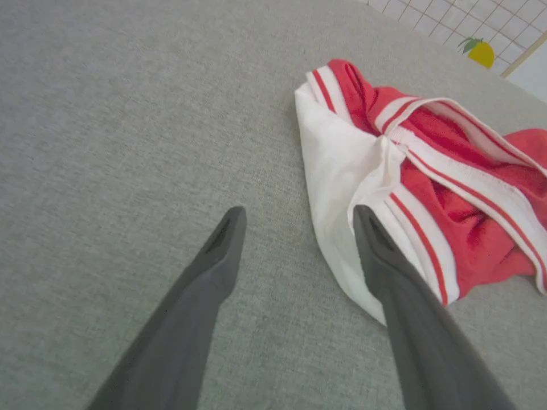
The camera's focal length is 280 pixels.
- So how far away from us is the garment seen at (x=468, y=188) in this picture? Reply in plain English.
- Somewhere near 161 millimeters.
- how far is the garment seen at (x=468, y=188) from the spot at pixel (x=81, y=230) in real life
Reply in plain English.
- The distance is about 208 millimeters.
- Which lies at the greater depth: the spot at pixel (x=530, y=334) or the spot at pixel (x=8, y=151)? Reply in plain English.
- Looks like the spot at pixel (x=530, y=334).
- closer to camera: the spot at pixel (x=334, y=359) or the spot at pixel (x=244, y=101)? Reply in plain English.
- Pretty sure it's the spot at pixel (x=334, y=359).
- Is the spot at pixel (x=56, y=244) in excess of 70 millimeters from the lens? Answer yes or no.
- Yes
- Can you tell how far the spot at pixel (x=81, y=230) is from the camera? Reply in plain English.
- 128 millimeters from the camera.
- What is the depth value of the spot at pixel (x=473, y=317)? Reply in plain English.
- Roughly 152 millimeters.
